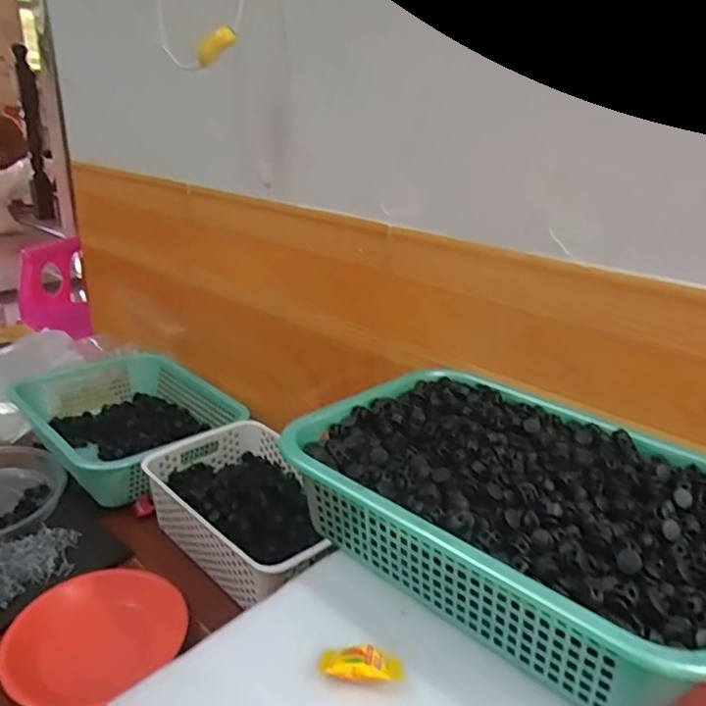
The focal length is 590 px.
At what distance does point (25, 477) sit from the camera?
3.152 ft

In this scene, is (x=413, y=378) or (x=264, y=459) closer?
(x=413, y=378)

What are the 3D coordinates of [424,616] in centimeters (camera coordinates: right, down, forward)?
(5.6, 20.7, 46.2)

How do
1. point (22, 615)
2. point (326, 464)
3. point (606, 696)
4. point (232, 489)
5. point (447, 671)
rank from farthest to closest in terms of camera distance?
point (232, 489) > point (22, 615) > point (326, 464) > point (447, 671) > point (606, 696)

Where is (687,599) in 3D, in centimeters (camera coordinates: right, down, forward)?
(22.4, 16.5, 39.4)

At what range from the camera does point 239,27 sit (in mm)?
795

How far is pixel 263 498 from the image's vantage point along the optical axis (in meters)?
0.850

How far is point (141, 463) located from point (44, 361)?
0.618 meters

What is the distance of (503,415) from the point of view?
63.4 centimetres

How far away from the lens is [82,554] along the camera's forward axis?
32.14 inches

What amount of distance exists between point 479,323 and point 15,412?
0.915 m

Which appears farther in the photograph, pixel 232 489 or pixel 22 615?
pixel 232 489

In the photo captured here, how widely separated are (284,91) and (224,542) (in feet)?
2.042

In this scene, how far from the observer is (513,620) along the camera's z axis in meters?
0.416

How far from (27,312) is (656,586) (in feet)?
8.239

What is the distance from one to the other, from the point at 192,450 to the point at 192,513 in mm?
162

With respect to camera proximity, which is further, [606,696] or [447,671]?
[447,671]

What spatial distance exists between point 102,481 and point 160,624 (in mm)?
250

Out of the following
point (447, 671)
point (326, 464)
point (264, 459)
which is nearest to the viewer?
point (447, 671)

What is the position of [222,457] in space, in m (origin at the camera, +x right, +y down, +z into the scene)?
(-0.213, 0.170, 0.957)

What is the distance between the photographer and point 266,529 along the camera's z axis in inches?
30.88

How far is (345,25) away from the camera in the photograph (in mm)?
826

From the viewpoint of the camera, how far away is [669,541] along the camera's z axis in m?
0.450
